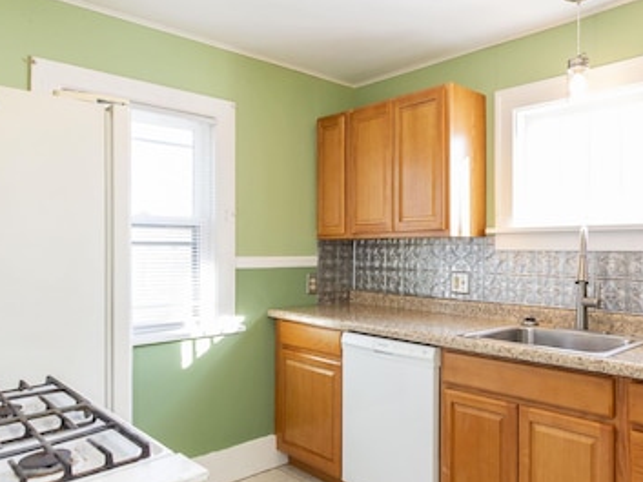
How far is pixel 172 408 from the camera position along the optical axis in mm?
2848

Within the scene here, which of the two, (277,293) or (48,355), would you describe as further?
(277,293)

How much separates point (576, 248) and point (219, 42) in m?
2.21

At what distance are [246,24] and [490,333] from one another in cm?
196

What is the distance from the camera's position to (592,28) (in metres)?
2.25

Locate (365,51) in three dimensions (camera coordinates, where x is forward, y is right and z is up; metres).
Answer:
(3.01, 0.27, 1.09)

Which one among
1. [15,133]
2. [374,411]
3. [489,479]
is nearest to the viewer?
[15,133]

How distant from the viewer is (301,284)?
3.37 meters

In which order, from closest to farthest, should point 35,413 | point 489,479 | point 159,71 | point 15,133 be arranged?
point 35,413 → point 15,133 → point 489,479 → point 159,71

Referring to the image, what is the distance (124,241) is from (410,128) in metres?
1.58

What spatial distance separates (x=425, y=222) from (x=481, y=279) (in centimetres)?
45

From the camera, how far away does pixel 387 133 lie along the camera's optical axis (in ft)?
9.49

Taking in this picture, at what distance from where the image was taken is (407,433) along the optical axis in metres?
2.24

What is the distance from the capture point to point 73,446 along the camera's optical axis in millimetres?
1104

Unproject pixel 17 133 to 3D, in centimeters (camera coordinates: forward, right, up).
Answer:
(163, -82, 30)

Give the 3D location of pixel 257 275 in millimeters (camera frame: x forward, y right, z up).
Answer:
(3168, -349, -208)

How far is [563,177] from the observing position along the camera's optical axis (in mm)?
2396

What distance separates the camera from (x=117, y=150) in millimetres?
1774

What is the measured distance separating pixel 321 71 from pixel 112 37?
3.95ft

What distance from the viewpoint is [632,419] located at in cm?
148

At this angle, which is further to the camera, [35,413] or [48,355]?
[48,355]

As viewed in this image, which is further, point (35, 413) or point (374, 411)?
point (374, 411)

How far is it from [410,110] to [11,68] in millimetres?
1786
